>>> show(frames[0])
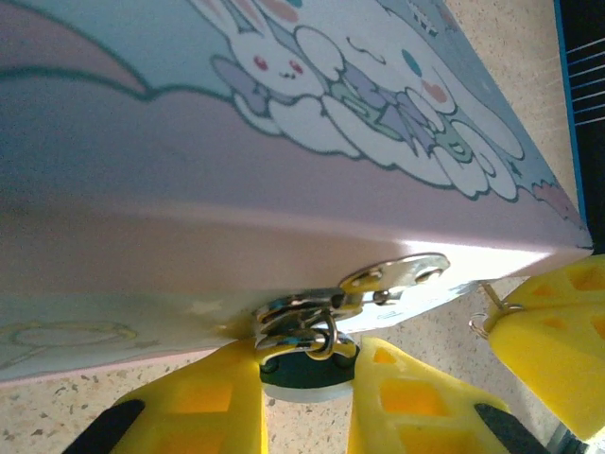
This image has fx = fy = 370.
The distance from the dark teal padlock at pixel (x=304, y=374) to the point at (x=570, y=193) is 56 centimeters.
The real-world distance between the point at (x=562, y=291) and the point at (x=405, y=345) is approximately 14 centimeters.
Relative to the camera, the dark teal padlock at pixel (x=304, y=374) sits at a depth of 8 centimeters.
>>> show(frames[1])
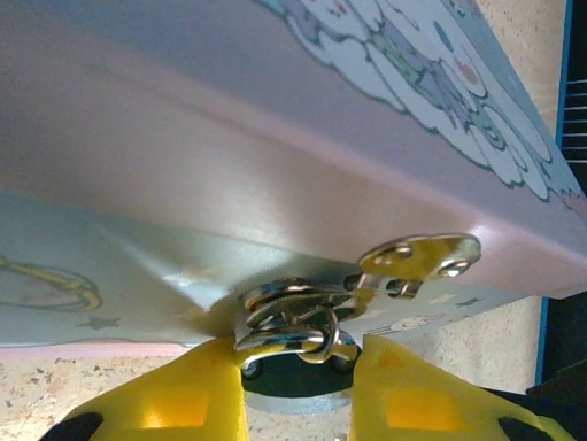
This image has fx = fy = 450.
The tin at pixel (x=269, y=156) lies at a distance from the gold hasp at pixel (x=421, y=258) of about 4 centimeters.
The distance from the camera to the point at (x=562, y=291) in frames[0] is 11 centimeters.
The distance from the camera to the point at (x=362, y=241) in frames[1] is 6 centimeters.
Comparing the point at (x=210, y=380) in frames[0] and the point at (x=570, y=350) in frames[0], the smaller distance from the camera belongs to the point at (x=210, y=380) in frames[0].
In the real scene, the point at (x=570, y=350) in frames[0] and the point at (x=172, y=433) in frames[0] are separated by 10 centimeters, point to point.
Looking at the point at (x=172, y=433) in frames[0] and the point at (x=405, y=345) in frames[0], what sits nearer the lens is the point at (x=172, y=433) in frames[0].
